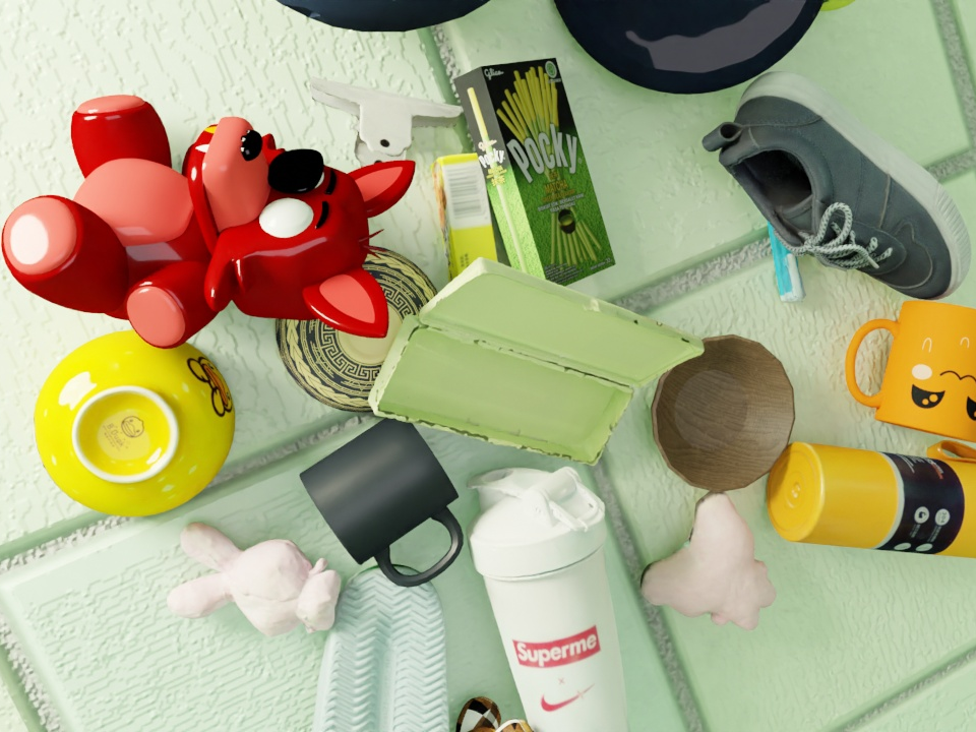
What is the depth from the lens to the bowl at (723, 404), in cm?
70.0
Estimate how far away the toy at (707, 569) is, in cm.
69.8
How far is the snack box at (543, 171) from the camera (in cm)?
62.8
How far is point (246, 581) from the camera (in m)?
0.584
